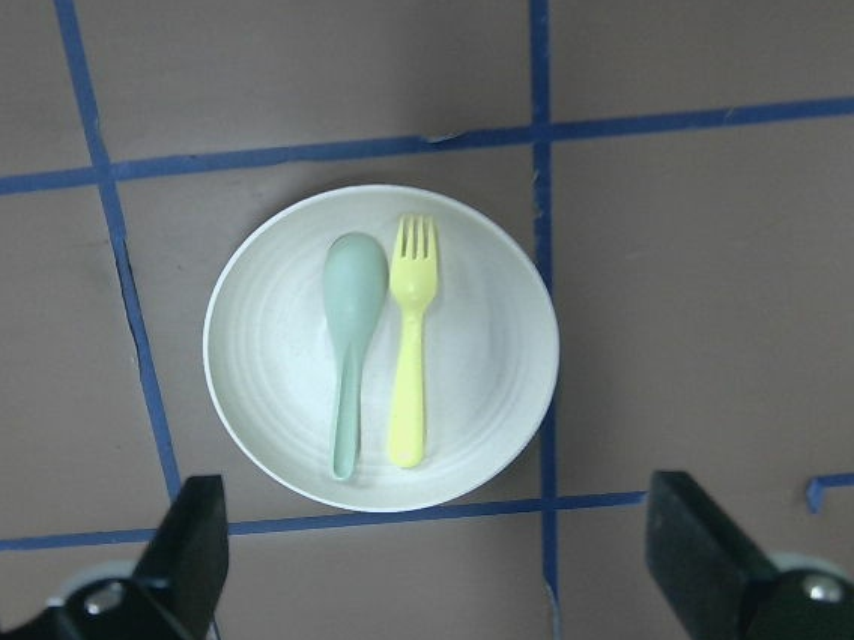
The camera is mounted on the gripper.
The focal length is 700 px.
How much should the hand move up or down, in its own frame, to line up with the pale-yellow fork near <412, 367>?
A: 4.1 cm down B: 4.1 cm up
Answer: A
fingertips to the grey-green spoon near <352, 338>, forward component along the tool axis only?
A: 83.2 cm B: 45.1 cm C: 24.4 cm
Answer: C
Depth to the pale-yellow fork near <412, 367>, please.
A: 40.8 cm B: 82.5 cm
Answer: A
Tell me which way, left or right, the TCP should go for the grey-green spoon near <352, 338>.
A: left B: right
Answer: A
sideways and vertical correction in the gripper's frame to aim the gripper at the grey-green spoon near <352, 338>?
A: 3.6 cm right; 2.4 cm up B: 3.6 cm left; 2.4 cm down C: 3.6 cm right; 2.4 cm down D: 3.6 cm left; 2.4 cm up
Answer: B
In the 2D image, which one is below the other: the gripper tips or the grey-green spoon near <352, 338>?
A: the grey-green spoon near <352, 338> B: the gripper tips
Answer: B
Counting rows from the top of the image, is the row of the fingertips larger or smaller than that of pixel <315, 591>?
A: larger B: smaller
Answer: B
